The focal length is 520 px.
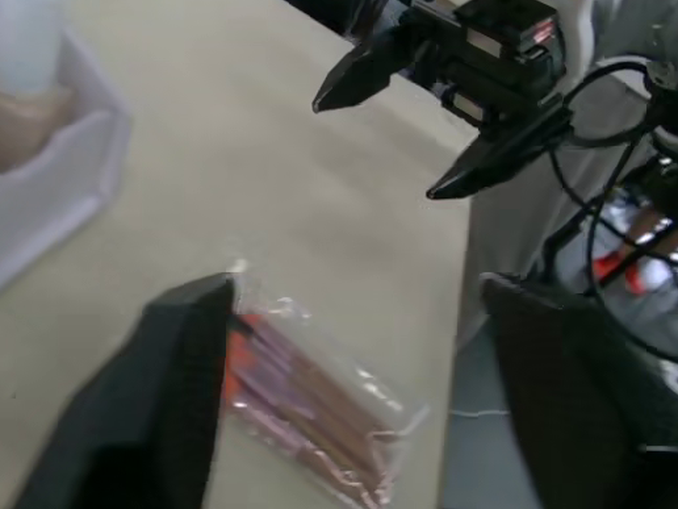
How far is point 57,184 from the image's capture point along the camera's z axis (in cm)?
22.0

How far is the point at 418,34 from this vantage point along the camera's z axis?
0.279 m

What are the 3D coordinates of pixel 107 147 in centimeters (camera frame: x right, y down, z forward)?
(-11.4, -5.2, 24.4)

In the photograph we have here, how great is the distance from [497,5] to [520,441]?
24.2 centimetres

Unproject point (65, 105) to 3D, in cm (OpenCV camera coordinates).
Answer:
(-12.0, -6.5, 21.5)

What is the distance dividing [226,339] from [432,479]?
8.81 inches

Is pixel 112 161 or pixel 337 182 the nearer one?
pixel 112 161

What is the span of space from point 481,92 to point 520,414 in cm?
22.3

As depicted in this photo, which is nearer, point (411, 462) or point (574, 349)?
point (574, 349)

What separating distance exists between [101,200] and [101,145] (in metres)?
0.036

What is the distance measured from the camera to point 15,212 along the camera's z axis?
202 millimetres

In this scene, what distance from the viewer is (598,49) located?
0.985ft

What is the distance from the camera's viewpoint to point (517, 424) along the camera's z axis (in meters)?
0.086

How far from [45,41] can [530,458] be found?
0.691 feet

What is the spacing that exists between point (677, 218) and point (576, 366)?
366 mm

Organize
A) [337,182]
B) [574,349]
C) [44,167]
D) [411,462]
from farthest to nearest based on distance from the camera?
[337,182]
[411,462]
[44,167]
[574,349]

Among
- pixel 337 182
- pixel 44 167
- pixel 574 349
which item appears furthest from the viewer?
pixel 337 182

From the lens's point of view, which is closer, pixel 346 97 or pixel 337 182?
pixel 346 97

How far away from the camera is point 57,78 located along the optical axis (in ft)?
0.676

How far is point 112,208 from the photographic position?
0.287 m

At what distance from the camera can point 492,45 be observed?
256mm

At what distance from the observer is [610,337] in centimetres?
7.2

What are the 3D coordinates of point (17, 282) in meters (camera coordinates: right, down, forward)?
(-0.148, 0.013, 0.228)
